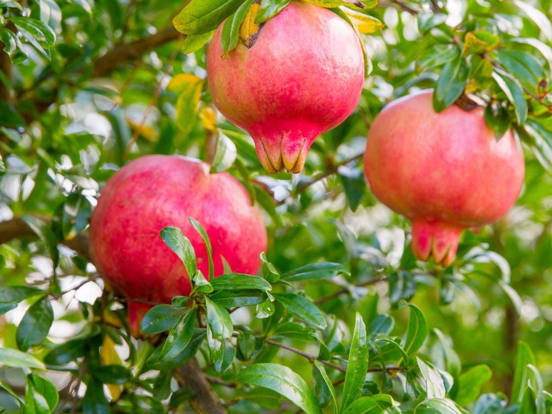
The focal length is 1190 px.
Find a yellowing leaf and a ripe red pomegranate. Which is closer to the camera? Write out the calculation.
Yellowing leaf: pixel (109, 361), depth ≈ 68.6 cm
Ripe red pomegranate: pixel (166, 206), depth ≈ 59.8 cm
Comparison: 59.8 < 68.6
Closer to the camera: ripe red pomegranate
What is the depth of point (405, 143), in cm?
62.6
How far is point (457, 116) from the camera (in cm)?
62.8
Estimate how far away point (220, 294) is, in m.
0.563
